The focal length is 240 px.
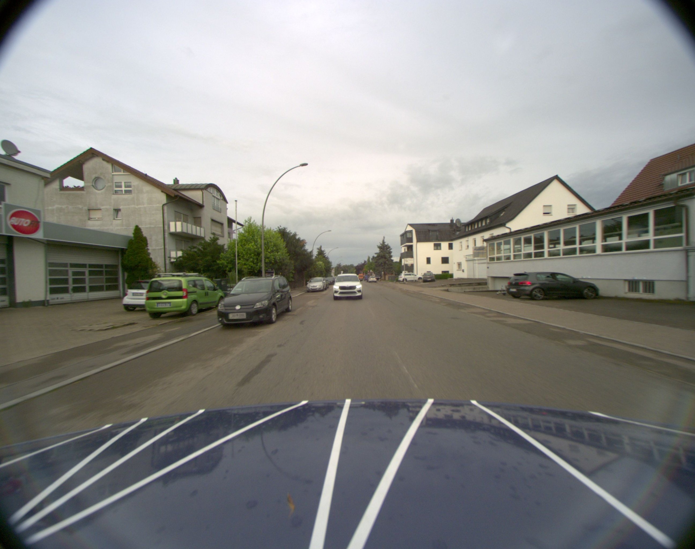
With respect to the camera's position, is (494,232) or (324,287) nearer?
(324,287)

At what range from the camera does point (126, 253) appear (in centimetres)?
1691

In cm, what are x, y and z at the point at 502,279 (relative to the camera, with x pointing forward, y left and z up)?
(2207, -1391, -22)

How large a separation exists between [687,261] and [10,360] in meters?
21.5

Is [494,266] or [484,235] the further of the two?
[484,235]

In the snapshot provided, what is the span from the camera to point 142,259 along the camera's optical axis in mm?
17199

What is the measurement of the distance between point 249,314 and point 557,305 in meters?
13.4

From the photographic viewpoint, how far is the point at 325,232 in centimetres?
4473

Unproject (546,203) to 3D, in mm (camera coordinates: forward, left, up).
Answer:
(28386, -22939, 8522)

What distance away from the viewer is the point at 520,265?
19.2 m

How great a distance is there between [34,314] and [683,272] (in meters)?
28.5

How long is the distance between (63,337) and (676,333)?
17.1 m

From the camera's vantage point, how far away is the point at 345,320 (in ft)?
29.5

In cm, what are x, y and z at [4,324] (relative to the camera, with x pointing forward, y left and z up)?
(906, 1279, -176)

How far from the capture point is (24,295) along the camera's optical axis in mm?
12230

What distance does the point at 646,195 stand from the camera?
70.2 ft

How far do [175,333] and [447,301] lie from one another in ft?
45.8

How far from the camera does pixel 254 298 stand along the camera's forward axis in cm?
815

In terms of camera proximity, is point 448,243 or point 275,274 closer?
point 275,274

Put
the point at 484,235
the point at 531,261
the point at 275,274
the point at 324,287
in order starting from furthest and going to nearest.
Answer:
the point at 484,235
the point at 324,287
the point at 275,274
the point at 531,261

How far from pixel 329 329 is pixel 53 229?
16.5m

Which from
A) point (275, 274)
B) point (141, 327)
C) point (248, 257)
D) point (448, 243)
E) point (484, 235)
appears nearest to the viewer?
point (141, 327)

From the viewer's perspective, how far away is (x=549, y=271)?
1642cm
